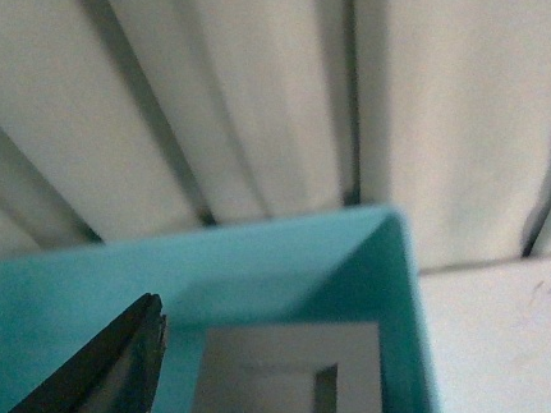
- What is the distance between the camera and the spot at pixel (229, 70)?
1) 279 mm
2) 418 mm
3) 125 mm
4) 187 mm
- 4)
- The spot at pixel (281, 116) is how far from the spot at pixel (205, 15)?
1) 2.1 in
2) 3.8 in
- 1)
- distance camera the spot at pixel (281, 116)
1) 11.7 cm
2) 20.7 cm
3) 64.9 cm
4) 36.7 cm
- 2)
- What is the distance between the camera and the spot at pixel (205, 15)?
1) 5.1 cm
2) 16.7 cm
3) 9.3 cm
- 2)
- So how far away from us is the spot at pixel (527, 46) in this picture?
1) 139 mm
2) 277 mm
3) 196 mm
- 3)
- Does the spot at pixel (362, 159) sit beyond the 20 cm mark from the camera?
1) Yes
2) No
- 1)
